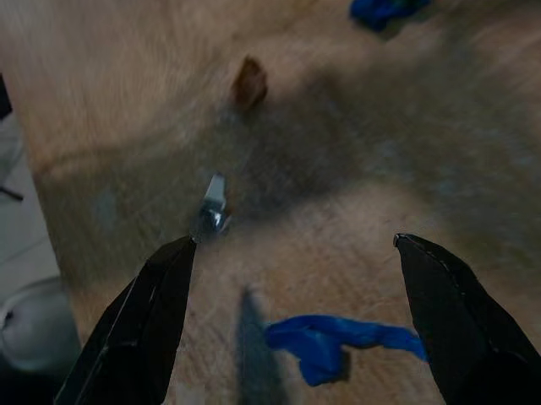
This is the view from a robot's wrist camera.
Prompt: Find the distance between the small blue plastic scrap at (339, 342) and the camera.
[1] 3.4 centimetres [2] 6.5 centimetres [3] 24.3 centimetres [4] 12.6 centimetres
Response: [4] 12.6 centimetres

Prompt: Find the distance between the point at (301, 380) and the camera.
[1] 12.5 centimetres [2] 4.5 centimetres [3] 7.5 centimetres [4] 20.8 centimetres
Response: [1] 12.5 centimetres

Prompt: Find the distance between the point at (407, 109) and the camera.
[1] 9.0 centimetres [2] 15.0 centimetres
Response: [2] 15.0 centimetres

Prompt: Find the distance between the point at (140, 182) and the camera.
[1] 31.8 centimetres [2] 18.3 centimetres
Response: [2] 18.3 centimetres

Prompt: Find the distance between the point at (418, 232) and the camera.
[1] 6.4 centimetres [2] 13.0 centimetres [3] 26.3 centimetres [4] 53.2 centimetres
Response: [2] 13.0 centimetres

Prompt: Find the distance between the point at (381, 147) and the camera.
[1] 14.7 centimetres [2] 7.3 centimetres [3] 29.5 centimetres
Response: [1] 14.7 centimetres

